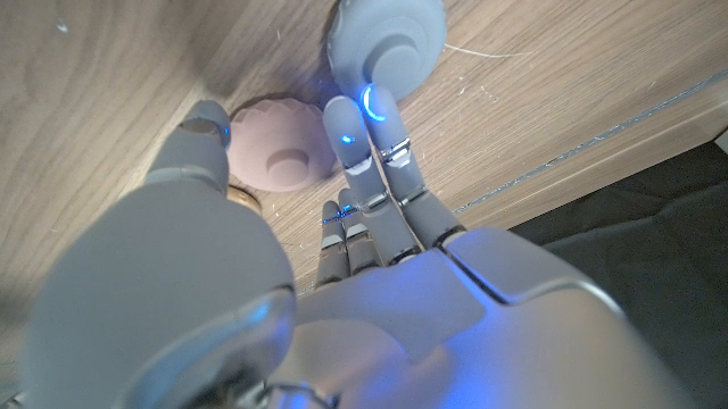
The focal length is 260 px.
The distance from the surface at (560, 336) to the surface at (458, 335) is 0.8 inches.
From the lens, the surface at (458, 335) is about 2.3 inches away.
In terms of distance to the camera, between the surface at (547, 69) and the surface at (451, 289) the larger belongs to the surface at (547, 69).
Measured from the camera, the surface at (436, 235) is 3.9 inches away.
The surface at (589, 56) sits 7.3 inches from the camera.
Seen from the camera, of the surface at (592, 215) and the surface at (560, 336) the further one is the surface at (592, 215).
